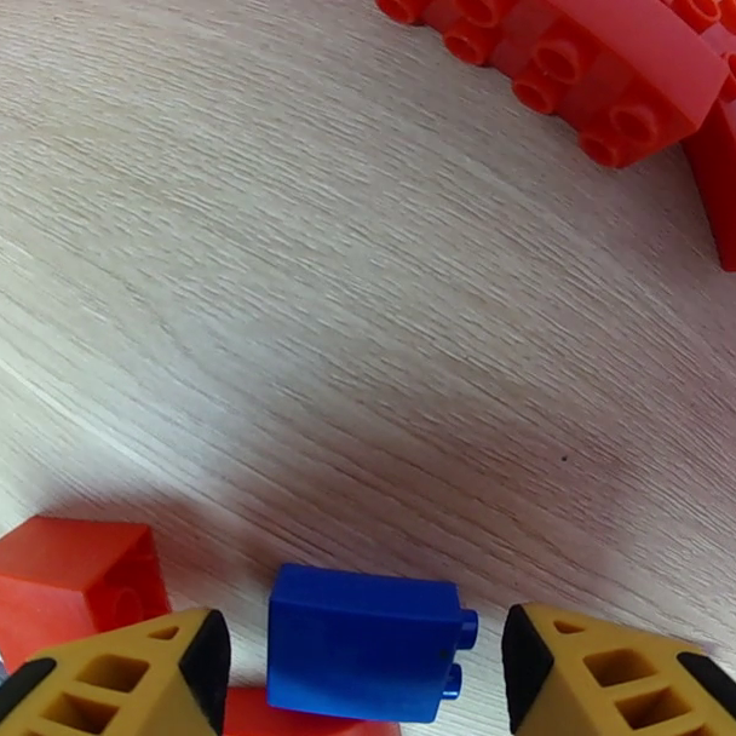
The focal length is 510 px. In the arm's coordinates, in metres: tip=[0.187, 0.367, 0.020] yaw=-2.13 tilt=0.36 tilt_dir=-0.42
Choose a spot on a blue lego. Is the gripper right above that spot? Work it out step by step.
Blue lego: pixel (361, 645)
Where the gripper would land: (368, 634)
Error right in the image: about -0.001 m
Error up in the image: about -0.003 m
Image right, in the arm's axes = (cos(yaw), sin(yaw)) = (cos(-2.13), sin(-2.13)) = (-0.531, -0.848)
Image up, in the arm's axes = (-sin(yaw), cos(yaw)) = (0.848, -0.531)
Move = error right * image right + error up * image up = -0.001 * (-0.531, -0.848) + (-0.003) * (0.848, -0.531) = (-0.002, 0.002) m
Goal = tip + move = (0.187, 0.367) + (-0.002, 0.002) = (0.185, 0.369) m
Length of the move = sqrt((-0.002)^2 + 0.002^2) = 0.003 m
Lined up (within 0.02 m)? 0.003 < 0.02, so yes
